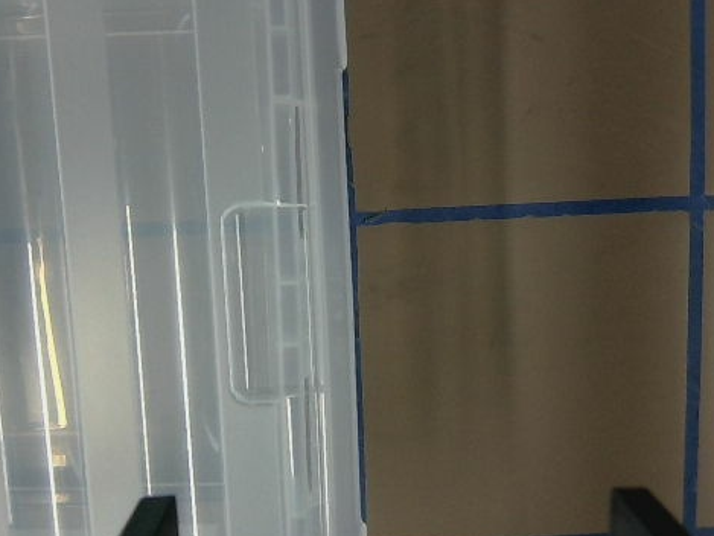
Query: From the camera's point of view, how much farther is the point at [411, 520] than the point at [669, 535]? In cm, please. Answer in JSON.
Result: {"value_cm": 38.6}
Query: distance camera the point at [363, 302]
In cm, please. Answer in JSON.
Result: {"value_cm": 48.9}
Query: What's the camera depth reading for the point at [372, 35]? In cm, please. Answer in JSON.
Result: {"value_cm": 46.2}
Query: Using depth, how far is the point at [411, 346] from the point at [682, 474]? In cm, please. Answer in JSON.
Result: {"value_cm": 21.7}
